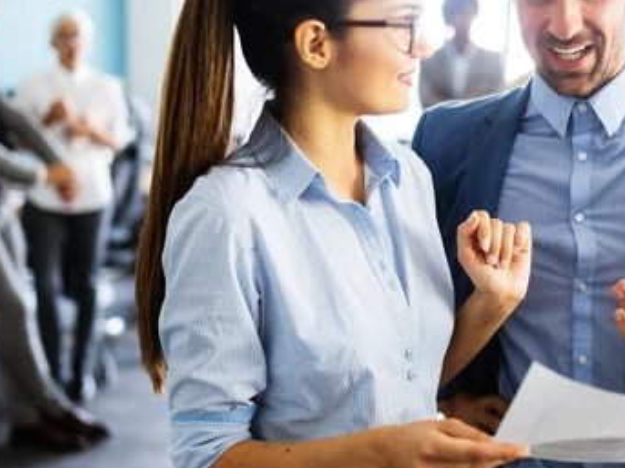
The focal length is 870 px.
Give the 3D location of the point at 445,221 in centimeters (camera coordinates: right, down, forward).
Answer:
(21, -2, 134)

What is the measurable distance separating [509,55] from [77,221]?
250cm

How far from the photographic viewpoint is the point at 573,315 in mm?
1206

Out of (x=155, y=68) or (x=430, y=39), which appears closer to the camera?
(x=430, y=39)

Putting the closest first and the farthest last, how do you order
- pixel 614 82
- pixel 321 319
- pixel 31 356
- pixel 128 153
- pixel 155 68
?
pixel 321 319 → pixel 614 82 → pixel 31 356 → pixel 128 153 → pixel 155 68

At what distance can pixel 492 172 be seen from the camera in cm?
128

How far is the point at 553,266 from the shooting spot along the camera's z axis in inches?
48.4

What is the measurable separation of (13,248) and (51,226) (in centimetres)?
22

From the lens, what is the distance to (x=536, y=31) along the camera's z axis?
1.20m

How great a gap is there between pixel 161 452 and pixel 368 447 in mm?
2608

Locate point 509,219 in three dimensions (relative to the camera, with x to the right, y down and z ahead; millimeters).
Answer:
(292, -22, 1279)

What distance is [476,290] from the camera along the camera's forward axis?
112cm

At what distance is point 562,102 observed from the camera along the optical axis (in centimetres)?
125

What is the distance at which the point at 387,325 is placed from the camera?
1024 millimetres

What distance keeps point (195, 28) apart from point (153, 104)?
200 inches

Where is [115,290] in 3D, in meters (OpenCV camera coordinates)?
(-1.15, 0.33, 5.24)

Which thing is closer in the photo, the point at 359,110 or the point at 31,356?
the point at 359,110

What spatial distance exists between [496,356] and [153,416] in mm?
2551

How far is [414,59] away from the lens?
3.41 ft

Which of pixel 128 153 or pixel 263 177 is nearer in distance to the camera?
pixel 263 177

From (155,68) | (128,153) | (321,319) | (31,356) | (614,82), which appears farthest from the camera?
(155,68)

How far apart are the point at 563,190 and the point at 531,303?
0.56ft

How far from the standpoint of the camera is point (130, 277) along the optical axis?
17.7 feet
